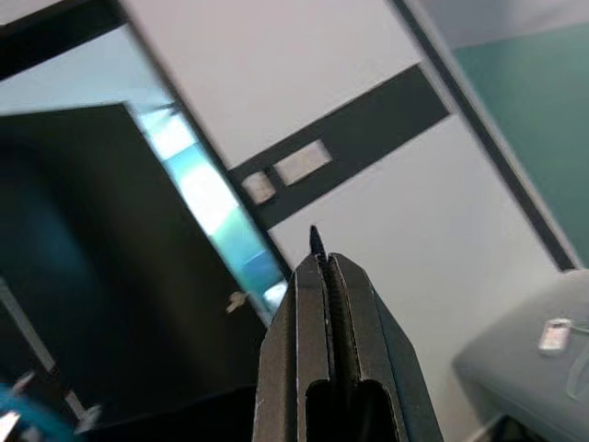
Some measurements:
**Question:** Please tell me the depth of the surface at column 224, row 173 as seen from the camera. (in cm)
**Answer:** 112.3 cm

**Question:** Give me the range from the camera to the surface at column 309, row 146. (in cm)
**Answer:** 116.2 cm

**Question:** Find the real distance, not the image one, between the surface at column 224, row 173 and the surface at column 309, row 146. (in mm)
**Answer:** 277 mm

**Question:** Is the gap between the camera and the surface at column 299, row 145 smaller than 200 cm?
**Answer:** yes

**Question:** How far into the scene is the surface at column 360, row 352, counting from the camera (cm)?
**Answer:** 7.0 cm

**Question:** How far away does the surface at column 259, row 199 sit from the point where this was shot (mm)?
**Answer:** 1126 mm

